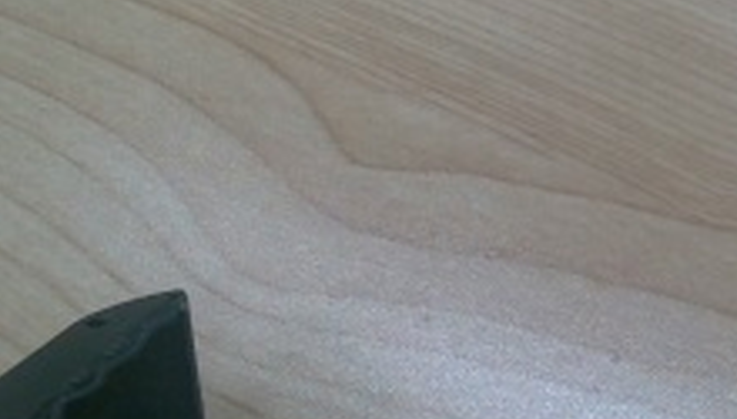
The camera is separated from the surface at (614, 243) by 106 millimeters.
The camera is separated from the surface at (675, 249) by 104 millimeters.
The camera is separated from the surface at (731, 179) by 108 millimeters.
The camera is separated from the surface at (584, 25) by 128 millimeters.
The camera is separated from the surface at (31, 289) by 116 millimeters.
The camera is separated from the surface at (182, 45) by 139 millimeters.
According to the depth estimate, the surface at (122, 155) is 127 millimeters from the camera.
